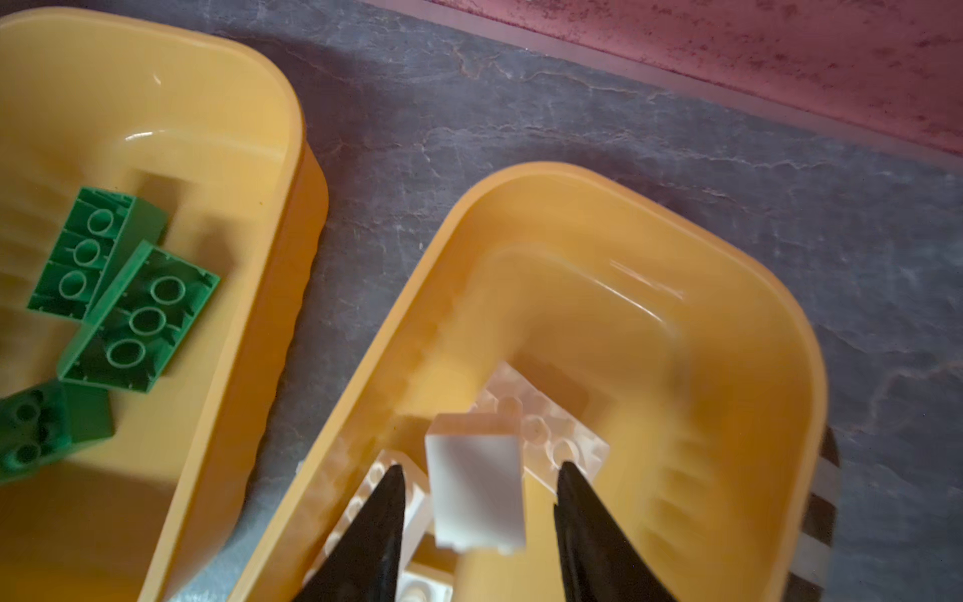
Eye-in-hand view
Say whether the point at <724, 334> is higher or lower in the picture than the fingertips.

higher

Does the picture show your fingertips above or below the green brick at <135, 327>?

below

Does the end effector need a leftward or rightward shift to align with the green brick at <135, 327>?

left

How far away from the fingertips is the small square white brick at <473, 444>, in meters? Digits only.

0.014

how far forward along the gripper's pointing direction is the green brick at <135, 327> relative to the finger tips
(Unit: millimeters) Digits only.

76

